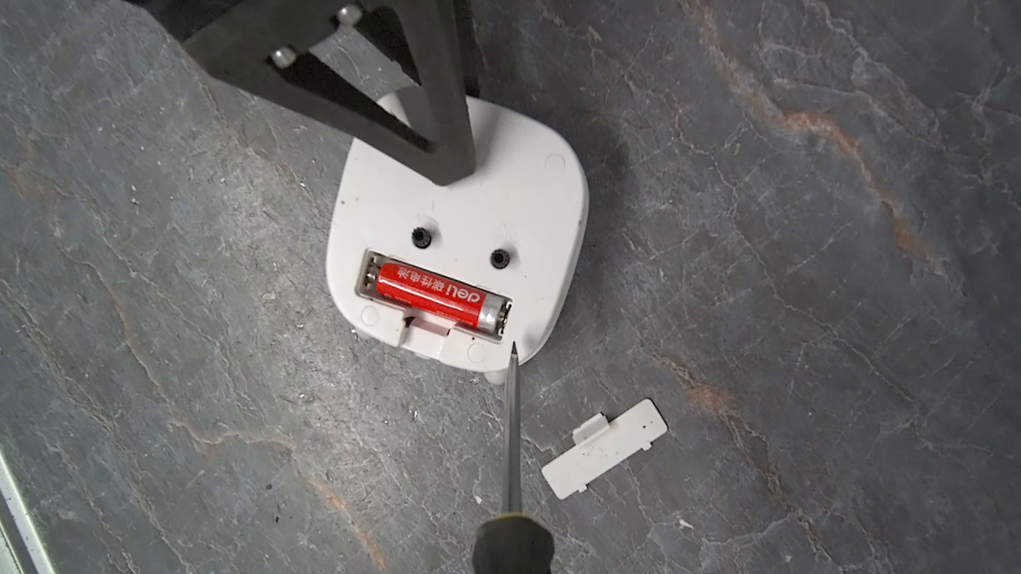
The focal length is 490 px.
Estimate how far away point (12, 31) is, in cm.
22.3
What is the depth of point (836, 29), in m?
0.202
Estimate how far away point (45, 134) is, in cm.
22.8
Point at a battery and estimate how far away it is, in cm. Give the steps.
Pixel: (397, 281)
Edges: (366, 269), (505, 319)
Size in pixels = √((505 - 366)² + (319 - 269)²) = 148 px
Physical size ≈ 5.4 cm
Depth = focal length · physical size / size in pixels = 490 · 5.4 / 148 = 17.9 cm
